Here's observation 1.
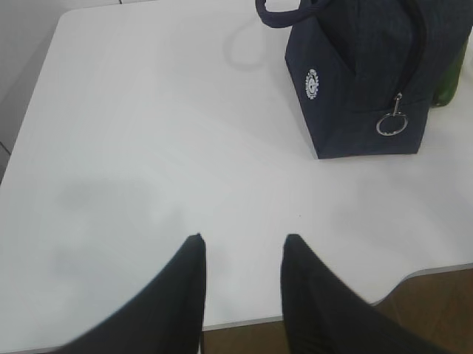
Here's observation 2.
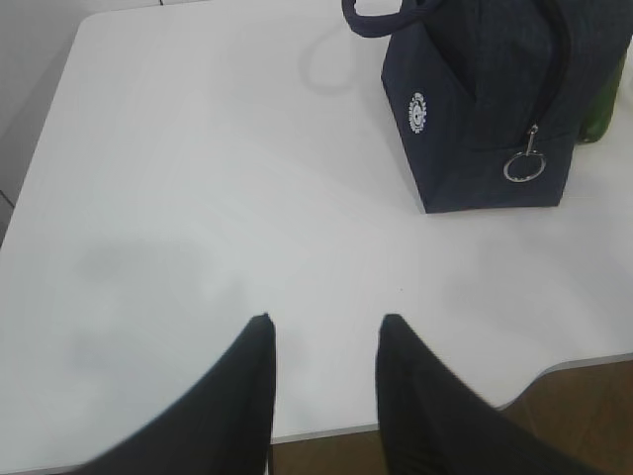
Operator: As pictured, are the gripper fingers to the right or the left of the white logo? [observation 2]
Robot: left
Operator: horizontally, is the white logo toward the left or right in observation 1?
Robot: right
